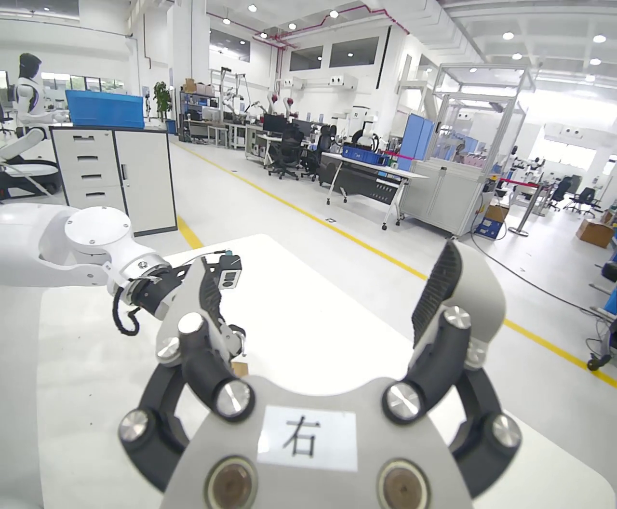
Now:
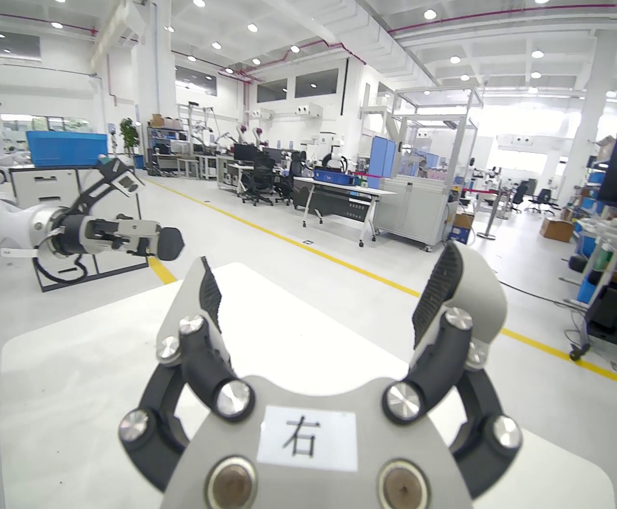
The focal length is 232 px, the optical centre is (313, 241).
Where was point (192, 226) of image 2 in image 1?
[219, 195]
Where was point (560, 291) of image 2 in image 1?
[588, 298]
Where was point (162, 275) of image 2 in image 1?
[190, 240]
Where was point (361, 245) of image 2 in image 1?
[384, 228]
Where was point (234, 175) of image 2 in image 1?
[262, 146]
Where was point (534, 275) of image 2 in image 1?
[563, 278]
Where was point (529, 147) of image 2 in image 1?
[577, 140]
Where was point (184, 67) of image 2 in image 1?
[218, 31]
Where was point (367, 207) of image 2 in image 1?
[395, 189]
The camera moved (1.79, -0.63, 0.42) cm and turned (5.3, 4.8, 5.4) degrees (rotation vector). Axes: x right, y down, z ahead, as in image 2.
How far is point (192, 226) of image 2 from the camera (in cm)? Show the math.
Same point in image 1: (219, 195)
Lens distortion: small
Corrected for the turn = (219, 195) rotated by (-5.3, -4.8, -5.4) degrees = (194, 226)
Disparity in x = 194 − 192 = 2 px, too small to triangulate
Depth ≈ 331.1 cm
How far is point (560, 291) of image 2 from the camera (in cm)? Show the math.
Same point in image 1: (588, 298)
Lens distortion: too large to triangulate
Depth ≈ 228.9 cm
